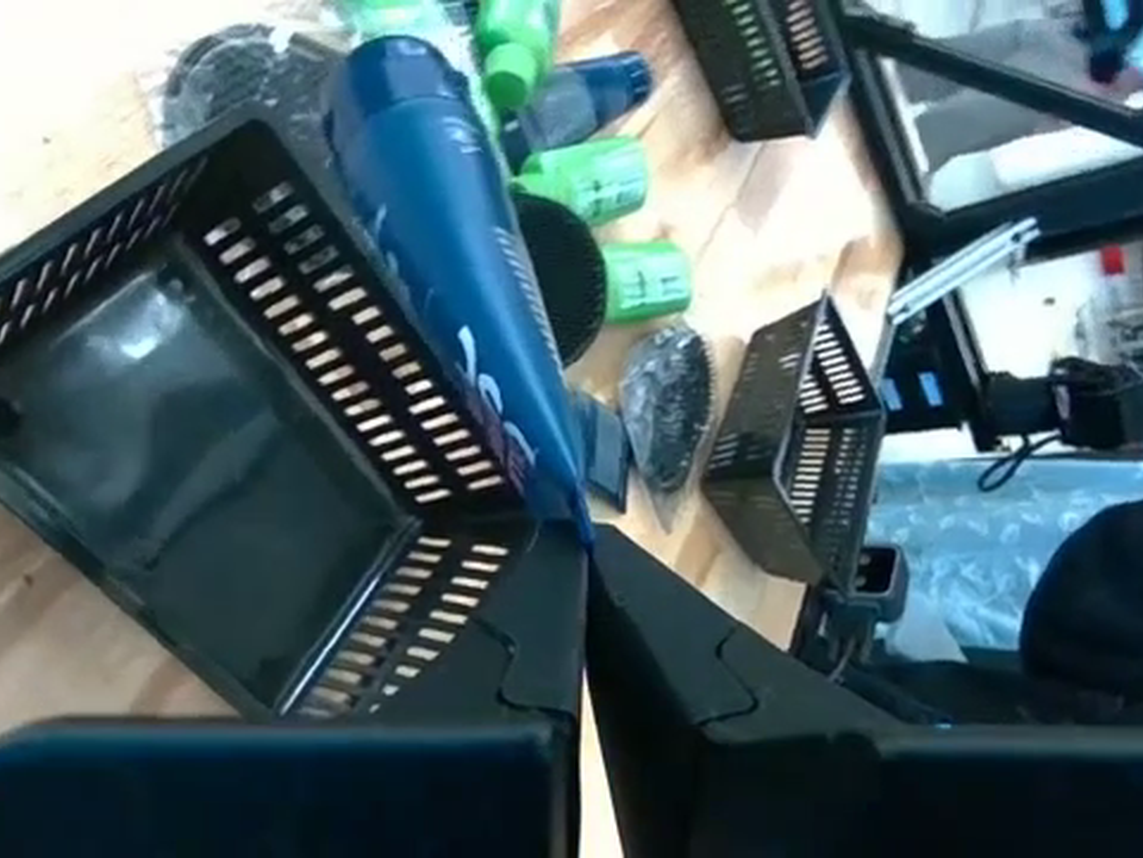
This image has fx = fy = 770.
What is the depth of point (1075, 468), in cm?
86.1
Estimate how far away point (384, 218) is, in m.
0.118
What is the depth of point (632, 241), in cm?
41.8
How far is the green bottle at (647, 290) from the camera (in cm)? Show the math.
Real size ~ 3.6 cm
Edge pixels: (645, 244), (649, 318)
Size in the image = sqrt((649 - 645)**2 + (318 - 244)**2) = 74 px
Depth = focal length * real size / size in the image = 770 * 3.6 / 74 = 37.5 cm
